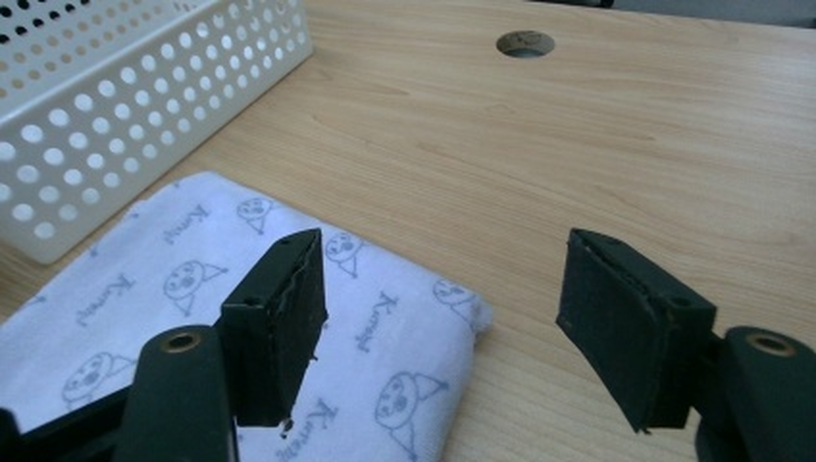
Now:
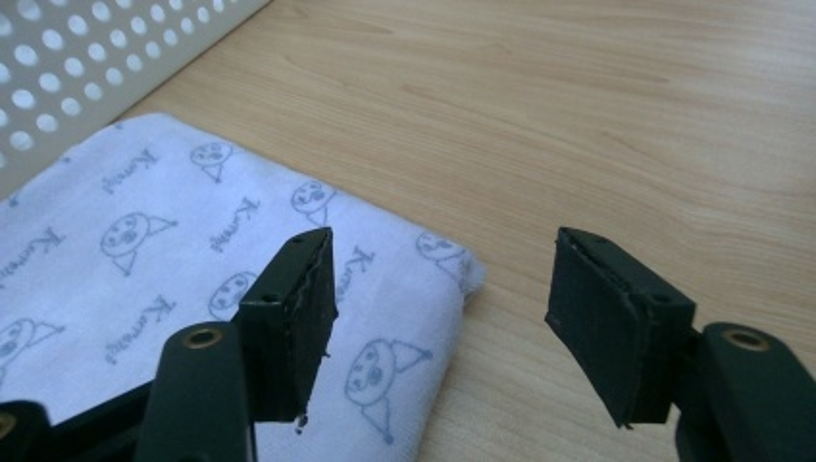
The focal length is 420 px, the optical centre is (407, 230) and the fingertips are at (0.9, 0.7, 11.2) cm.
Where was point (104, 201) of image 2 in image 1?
[166, 250]
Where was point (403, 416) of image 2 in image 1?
[425, 438]
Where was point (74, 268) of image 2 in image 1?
[143, 309]
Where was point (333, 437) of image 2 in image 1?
[367, 455]
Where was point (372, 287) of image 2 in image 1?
[396, 328]
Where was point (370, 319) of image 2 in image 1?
[396, 355]
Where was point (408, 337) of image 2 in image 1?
[428, 371]
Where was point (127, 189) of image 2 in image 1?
[185, 240]
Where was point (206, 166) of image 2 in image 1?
[251, 219]
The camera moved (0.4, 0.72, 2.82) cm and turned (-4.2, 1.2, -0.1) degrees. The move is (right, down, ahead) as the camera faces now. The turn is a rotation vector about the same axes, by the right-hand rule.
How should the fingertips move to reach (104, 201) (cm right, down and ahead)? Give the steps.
Same point in image 1: (166, 250)
Lens distortion: small
Without the rotation = (166, 250) rotated by (4.2, -1.2, 0.1) degrees = (154, 219)
Shift in x = 154 − 104 = 50 px
Pixels from centre = 154 − 407 = -253 px
Depth = (focal length × move right − pixels from centre × move ahead) / shift = (420 × 0.4 − (-253) × 2.82) / 50 = (168 − (-713.46)) / 50 = 881.46 / 50 = 17.6 cm
Right of the camera = (x − centre x) × depth / focal length = (104 − 407) × 17.6 / 420 = -12.7 cm
Down from the camera = (y − centre y) × depth / focal length = (201 − 230) × 17.6 / 420 = -1.2 cm
Offset = (right, down, depth) − fingertips = (-12.7, -1.2, 17.6) − (0.9, 0.7, 11.2) = (-13.6, -1.9, 6.4) cm
Between the fingers? no
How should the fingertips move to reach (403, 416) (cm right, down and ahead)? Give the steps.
Same point in image 1: (425, 438)
Lens distortion: small
Without the rotation = (425, 438) rotated by (4.2, -1.2, 0.1) degrees = (415, 401)
Shift in y = 401 − 416 = -15 px
Pixels from centre = 401 − 230 = 171 px
Depth = (focal length × move down − pixels from centre × move ahead) / shift = (420 × 0.72 − 171 × 2.82) / (-15) = (302.4 − 482.22) / (-15) = -179.82 / (-15) = 12.0 cm
Right of the camera = (x − centre x) × depth / focal length = (403 − 407) × 12.0 / 420 = -0.1 cm
Down from the camera = (y − centre y) × depth / focal length = (416 − 230) × 12.0 / 420 = 5.3 cm
Offset = (right, down, depth) − fingertips = (-0.1, 5.3, 12.0) − (0.9, 0.7, 11.2) = (-1.0, 4.6, 0.8) cm
Between the fingers? no
